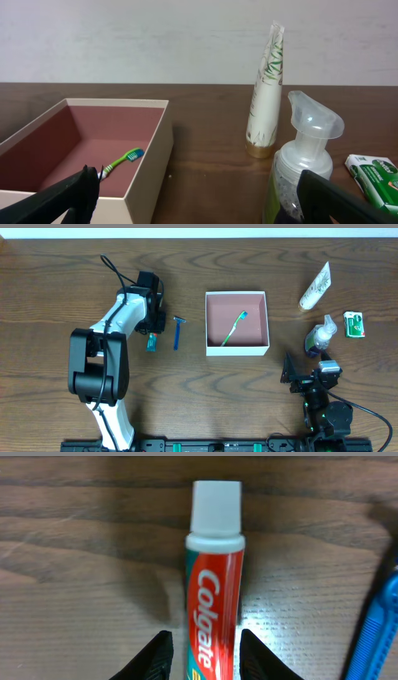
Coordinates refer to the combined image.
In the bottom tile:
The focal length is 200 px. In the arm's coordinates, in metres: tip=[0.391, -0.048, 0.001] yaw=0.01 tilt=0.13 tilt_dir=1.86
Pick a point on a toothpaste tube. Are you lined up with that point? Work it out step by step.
Toothpaste tube: at (214, 580)
Going straight down, the gripper lands at: (198, 639)
Gap right in the picture ≈ 0.006 m
Gap up in the picture ≈ 0.033 m
Picture right, in the arm's axes = (cos(yaw), sin(yaw)) = (cos(0.01), sin(0.01)) = (1.000, 0.010)
Picture up, in the arm's axes = (-sin(yaw), cos(yaw)) = (-0.010, 1.000)
Move = gap right × picture right + gap up × picture up = 0.006 × (1.000, 0.010) + 0.033 × (-0.010, 1.000) = (0.006, 0.033) m
Goal = tip + move = (0.391, -0.048) + (0.006, 0.033) = (0.397, -0.015) m
Distance to move = √(0.006² + 0.033²) = 0.034 m
Lined up (within 0.02 m)? 0.034 ≥ 0.02, so no
